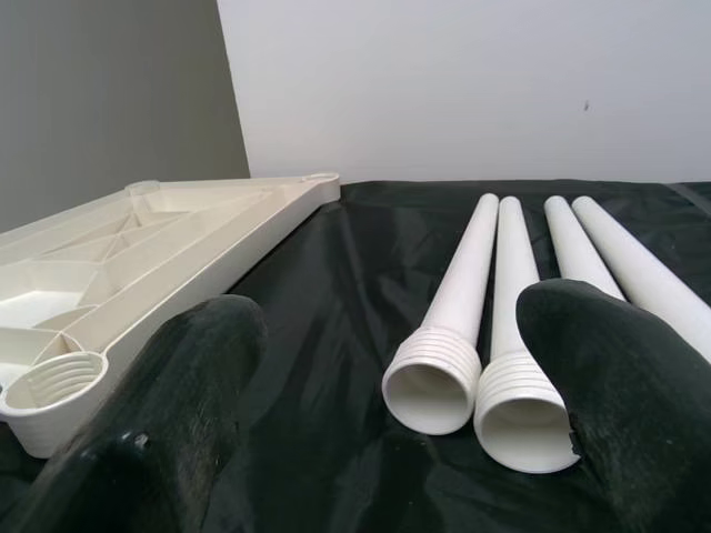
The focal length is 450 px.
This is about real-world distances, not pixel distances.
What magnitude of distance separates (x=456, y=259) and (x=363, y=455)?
0.181 m

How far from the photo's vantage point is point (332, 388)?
26.7 centimetres

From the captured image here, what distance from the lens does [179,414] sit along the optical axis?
63 millimetres

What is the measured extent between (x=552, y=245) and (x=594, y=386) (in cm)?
38.2

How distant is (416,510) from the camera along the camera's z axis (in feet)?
0.631

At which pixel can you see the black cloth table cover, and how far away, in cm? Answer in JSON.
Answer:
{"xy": [334, 289], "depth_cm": 38.0}

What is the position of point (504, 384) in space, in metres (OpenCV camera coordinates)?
(0.067, 0.055, 0.202)

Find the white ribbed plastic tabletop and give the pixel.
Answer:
(134, 245)

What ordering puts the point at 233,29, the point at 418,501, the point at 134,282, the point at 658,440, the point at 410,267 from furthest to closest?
the point at 233,29 → the point at 410,267 → the point at 134,282 → the point at 418,501 → the point at 658,440

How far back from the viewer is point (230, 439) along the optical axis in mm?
80

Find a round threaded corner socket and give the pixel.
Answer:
(56, 383)

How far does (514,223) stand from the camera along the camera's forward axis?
0.422 metres

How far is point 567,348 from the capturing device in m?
0.083

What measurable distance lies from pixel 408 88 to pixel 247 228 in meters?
0.334

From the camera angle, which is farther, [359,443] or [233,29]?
[233,29]

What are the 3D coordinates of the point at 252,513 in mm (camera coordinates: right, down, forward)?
(-45, 109, 195)

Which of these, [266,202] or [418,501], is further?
[266,202]

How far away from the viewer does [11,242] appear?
1.401 feet

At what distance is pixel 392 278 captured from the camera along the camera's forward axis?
0.391 m
